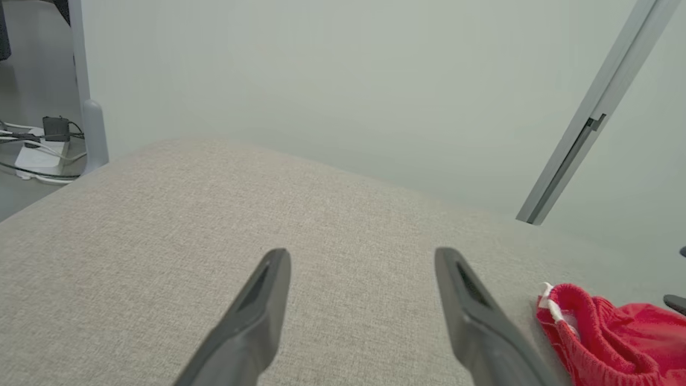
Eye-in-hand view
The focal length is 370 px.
Q1. How far apart, point to point, are the spot at (550, 277) and the spot at (664, 362)?
a) 20.9 centimeters
b) 13.6 centimeters
c) 32.0 centimeters
d) 49.2 centimeters
A1. b) 13.6 centimeters

Q2. I want to know how far the spot at (664, 362) is from the camera.
a) 10.9 centimeters
b) 22.6 centimeters
c) 47.0 centimeters
A2. b) 22.6 centimeters

Q3. Please identify which of the spot at (484, 338) and the spot at (249, 30) is nearest the camera.
a) the spot at (484, 338)
b) the spot at (249, 30)
A3. a) the spot at (484, 338)

